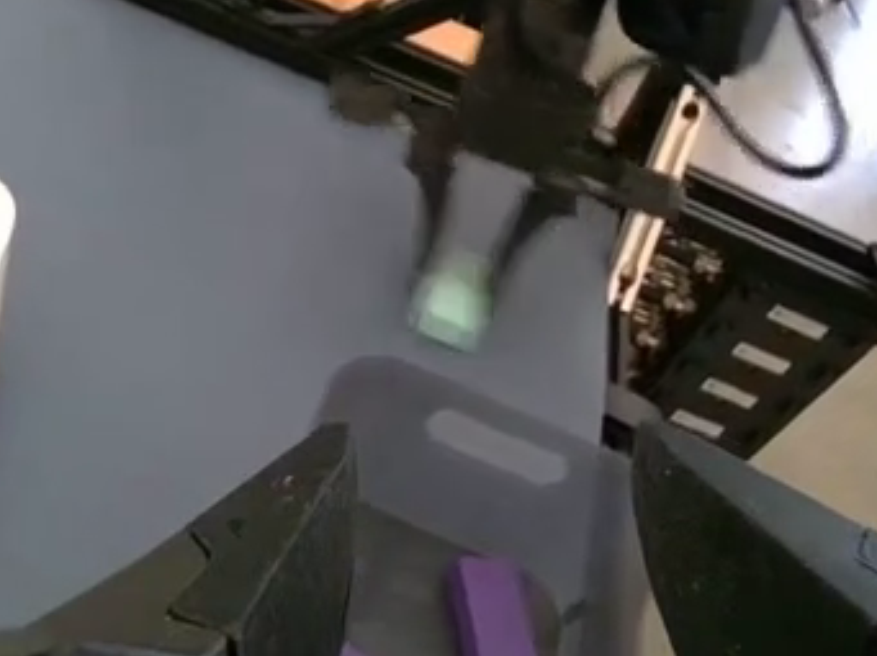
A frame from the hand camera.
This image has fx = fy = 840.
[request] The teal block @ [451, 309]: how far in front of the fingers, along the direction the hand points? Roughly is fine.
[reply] 31 centimeters.
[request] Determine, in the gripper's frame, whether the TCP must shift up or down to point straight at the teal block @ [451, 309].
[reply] Down.
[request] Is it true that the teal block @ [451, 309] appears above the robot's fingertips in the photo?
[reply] Yes.
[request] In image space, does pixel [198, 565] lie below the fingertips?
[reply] Yes.
